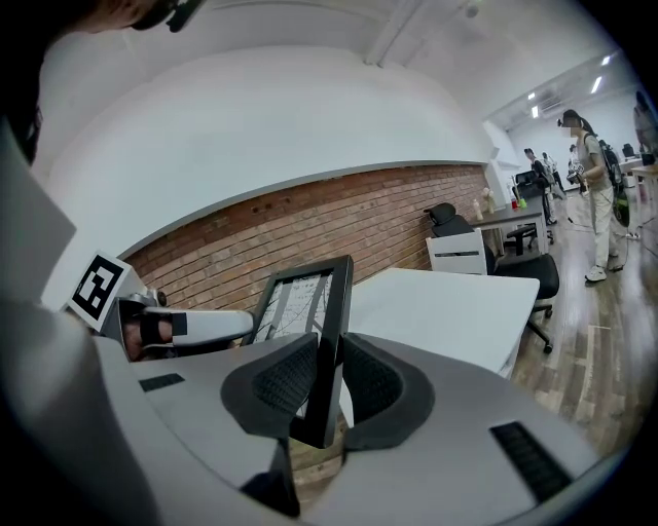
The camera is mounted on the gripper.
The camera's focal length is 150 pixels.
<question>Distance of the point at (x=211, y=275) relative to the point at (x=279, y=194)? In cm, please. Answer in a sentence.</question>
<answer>A string stretched from the point at (x=279, y=194) to the point at (x=211, y=275) would measure 61.1 centimeters.</answer>
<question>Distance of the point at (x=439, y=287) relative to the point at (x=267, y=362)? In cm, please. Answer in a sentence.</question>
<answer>A string stretched from the point at (x=267, y=362) to the point at (x=439, y=287) would measure 63.9 centimeters.</answer>
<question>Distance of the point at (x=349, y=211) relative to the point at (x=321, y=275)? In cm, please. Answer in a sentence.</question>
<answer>A string stretched from the point at (x=321, y=275) to the point at (x=349, y=211) would measure 91.4 centimeters.</answer>
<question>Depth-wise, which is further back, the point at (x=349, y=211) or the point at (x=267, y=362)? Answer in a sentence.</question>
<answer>Of the point at (x=349, y=211) and the point at (x=267, y=362), the one sitting further away is the point at (x=349, y=211).</answer>
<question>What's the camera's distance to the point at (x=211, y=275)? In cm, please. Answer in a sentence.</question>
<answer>The z-distance from the camera to the point at (x=211, y=275) is 74.7 centimeters.</answer>
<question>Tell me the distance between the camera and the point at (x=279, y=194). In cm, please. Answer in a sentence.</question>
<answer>The camera sees the point at (x=279, y=194) at a depth of 86.5 centimeters.</answer>
